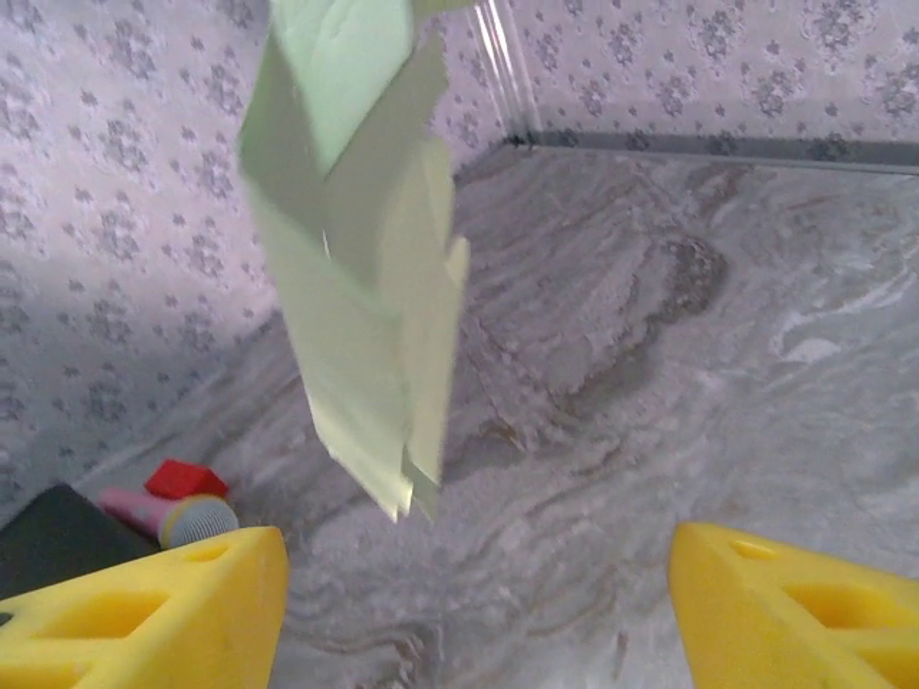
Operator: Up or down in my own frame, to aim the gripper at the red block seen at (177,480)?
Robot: down
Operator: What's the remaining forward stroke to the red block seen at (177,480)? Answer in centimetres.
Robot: 29.3 centimetres
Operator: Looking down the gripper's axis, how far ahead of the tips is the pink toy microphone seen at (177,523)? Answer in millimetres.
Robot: 228 millimetres
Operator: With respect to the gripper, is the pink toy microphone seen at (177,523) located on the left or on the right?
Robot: left
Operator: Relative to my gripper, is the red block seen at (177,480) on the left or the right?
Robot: left
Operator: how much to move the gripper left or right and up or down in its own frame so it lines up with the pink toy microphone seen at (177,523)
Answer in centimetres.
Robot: left: 20.6 centimetres, down: 20.9 centimetres
